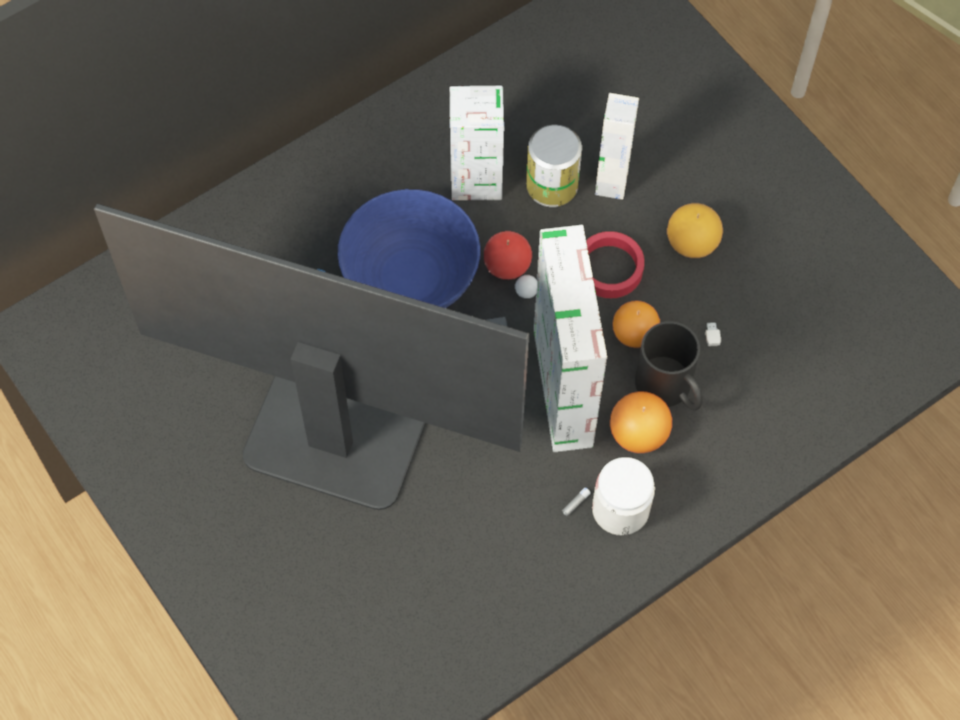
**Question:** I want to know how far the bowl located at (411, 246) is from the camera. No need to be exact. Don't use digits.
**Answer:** Two hundred fifty-seven centimetres

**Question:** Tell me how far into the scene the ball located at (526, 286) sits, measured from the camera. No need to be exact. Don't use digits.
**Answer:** Two hundred fifty-two centimetres

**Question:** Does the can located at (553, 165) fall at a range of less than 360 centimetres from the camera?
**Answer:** Yes

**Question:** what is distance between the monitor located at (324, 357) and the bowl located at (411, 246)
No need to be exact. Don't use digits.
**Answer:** Forty-two centimetres

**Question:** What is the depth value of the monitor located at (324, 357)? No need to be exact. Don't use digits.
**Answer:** Two hundred nineteen centimetres

